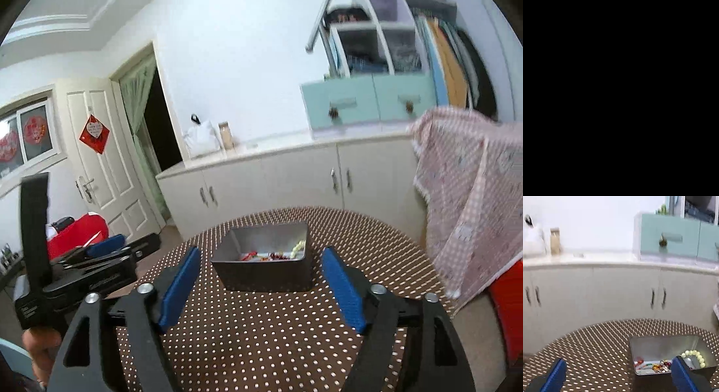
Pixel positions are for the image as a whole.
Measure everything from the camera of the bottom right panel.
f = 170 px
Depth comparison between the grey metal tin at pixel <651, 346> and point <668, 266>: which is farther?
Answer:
point <668, 266>
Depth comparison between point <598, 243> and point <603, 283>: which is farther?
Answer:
point <598, 243>
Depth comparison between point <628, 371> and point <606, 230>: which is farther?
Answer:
point <606, 230>
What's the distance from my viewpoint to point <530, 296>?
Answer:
95.9 cm
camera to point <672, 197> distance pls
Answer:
91.6 cm
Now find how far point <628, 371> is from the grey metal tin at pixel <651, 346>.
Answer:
6.5 cm
